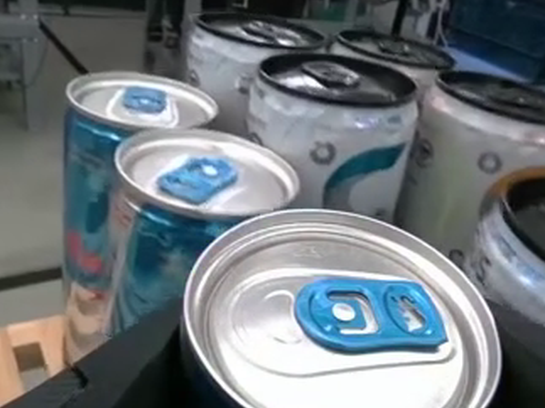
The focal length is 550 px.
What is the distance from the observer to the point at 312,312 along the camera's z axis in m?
0.095

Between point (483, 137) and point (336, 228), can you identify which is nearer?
point (336, 228)

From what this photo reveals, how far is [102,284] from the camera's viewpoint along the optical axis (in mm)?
198

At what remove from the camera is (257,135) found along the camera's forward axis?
0.167 meters

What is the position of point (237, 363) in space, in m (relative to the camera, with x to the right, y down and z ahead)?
(-0.006, 0.025, 0.085)

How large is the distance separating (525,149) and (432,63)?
0.059 m

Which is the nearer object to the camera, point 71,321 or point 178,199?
point 178,199

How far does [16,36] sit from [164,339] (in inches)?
107.60

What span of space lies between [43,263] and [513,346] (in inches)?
75.77

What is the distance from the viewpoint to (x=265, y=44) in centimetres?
20.4

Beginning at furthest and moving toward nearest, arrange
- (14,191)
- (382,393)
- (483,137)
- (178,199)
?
(14,191) → (483,137) → (178,199) → (382,393)

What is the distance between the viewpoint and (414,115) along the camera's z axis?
17.4 centimetres

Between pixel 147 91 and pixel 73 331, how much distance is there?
10.3 centimetres

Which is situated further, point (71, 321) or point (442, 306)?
point (71, 321)

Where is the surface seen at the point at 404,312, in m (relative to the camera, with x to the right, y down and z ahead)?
(0.023, 0.019, 0.096)

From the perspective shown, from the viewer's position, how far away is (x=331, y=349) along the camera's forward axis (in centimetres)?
9.0

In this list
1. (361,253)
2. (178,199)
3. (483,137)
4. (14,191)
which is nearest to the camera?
(361,253)

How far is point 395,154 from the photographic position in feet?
0.560

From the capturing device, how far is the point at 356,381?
86 millimetres

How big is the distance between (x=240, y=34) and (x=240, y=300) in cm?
14.4

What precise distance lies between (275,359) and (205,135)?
9.3cm

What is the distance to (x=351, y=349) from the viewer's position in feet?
0.294

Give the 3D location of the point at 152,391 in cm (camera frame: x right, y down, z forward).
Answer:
(-1.7, 2.7, 7.7)
